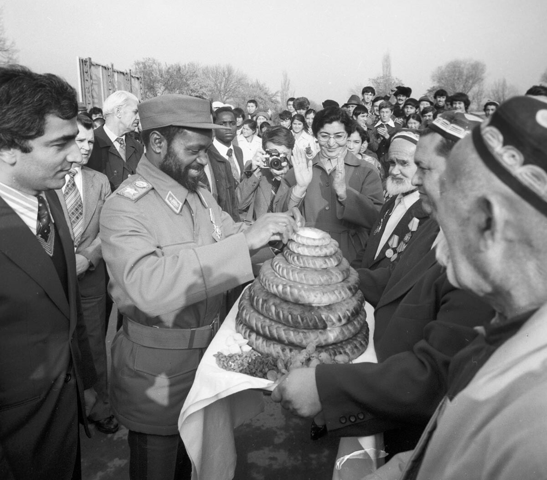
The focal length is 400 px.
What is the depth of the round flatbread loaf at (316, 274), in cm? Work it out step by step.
Opposite edges: (271, 266), (350, 273)
Real span ≈ 40.4 cm
Apparent span = √((350 - 271)² + (273 - 266)²) = 79 px
Distance from the camera = focal length · real span / apparent span = 400 · 40.4 / 79 = 204.6 cm
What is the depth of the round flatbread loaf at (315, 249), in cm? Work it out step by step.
Opposite edges: (289, 248), (338, 246)
Real span ≈ 25.9 cm
Apparent span = √((338 - 289)² + (248 - 246)²) = 49 px
Distance from the camera = focal length · real span / apparent span = 400 · 25.9 / 49 = 211.4 cm
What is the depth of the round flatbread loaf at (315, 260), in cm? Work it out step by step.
Opposite edges: (282, 255), (343, 257)
Real span ≈ 31.5 cm
Apparent span = √((343 - 282)² + (257 - 255)²) = 61 px
Distance from the camera = focal length · real span / apparent span = 400 · 31.5 / 61 = 206.6 cm
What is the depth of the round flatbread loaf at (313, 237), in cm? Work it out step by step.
Opposite edges: (293, 234), (331, 239)
Real span ≈ 20.2 cm
Apparent span = √((331 - 293)² + (239 - 234)²) = 38 px
Distance from the camera = focal length · real span / apparent span = 400 · 20.2 / 38 = 212.6 cm
